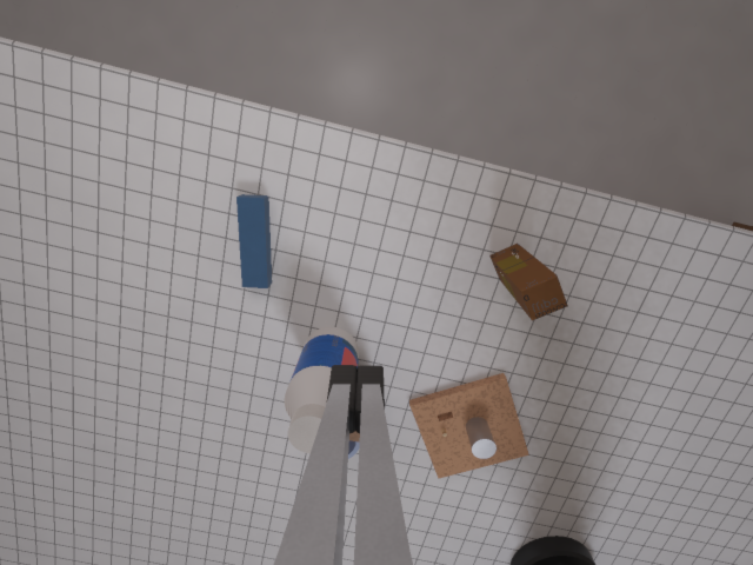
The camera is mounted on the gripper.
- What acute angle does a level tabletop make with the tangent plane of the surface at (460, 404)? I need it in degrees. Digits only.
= 0
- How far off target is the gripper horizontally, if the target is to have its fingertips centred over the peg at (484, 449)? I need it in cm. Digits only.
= 21.3
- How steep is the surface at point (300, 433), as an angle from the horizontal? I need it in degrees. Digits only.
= 0
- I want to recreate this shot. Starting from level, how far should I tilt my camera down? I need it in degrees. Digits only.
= 71
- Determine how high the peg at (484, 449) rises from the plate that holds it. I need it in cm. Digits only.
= 3.0
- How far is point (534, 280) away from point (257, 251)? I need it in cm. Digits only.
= 20.9
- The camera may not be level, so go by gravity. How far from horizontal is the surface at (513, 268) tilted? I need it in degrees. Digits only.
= 90
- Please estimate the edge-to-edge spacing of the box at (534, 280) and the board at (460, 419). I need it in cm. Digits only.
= 9.1
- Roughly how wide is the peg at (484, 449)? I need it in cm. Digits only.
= 2.1
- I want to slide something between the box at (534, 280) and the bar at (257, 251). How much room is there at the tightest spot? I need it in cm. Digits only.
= 18.1
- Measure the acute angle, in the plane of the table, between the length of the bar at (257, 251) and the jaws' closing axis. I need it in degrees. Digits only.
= 88
